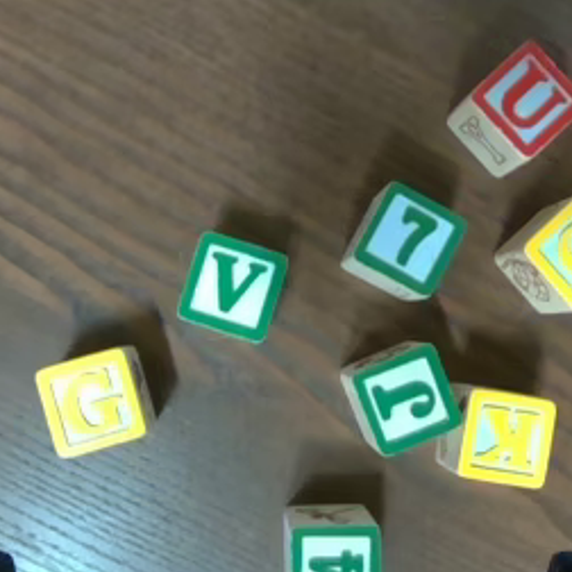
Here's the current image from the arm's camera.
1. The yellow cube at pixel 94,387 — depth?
24.1 centimetres
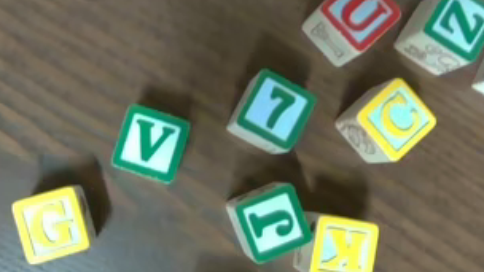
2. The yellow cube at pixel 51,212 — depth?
24.0 centimetres
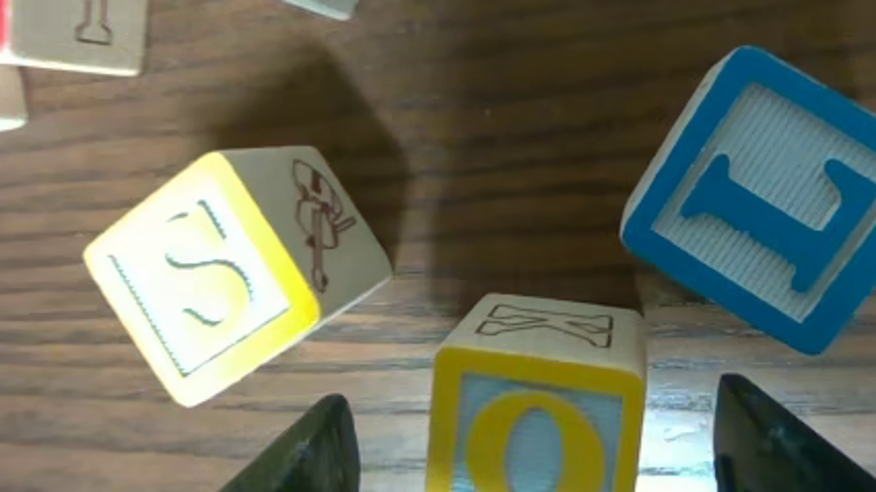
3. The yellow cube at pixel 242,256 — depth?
9.8 centimetres
